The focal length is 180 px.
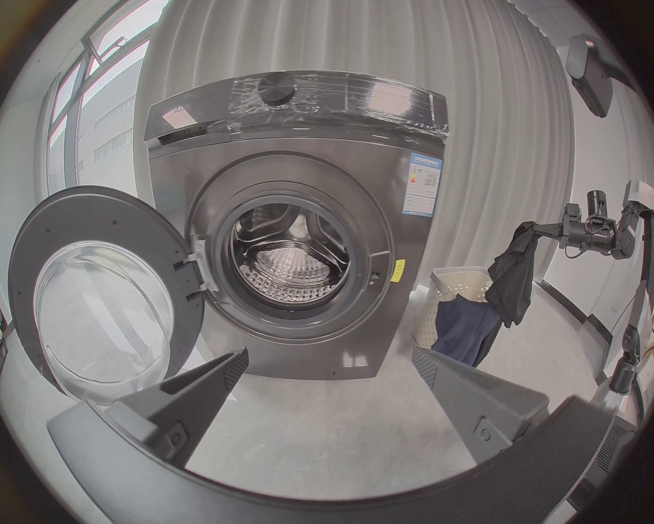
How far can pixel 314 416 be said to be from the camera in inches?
17.84

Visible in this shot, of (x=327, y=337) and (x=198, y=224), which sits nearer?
(x=198, y=224)

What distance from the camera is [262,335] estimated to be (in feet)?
1.485

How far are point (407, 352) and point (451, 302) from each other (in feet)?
1.073

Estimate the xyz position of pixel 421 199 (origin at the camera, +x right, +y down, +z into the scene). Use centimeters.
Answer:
(17.3, -11.4, 28.8)

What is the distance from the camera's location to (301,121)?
22.6 cm

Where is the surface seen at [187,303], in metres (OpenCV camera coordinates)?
(-0.295, 0.088, 0.312)

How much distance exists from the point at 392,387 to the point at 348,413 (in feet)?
0.635

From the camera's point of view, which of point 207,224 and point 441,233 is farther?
point 441,233

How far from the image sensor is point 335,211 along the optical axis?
0.307 metres

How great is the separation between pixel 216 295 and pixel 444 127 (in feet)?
1.958

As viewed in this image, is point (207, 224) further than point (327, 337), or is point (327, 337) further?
point (327, 337)

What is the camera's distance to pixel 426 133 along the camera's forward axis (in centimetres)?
22.6

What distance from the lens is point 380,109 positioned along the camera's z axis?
214mm

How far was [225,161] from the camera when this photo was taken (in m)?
0.253

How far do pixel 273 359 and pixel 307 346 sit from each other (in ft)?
0.458

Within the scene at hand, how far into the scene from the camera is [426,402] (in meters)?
0.477

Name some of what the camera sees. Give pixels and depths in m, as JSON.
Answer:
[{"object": "drum", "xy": [289, 256], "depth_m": 0.665}]
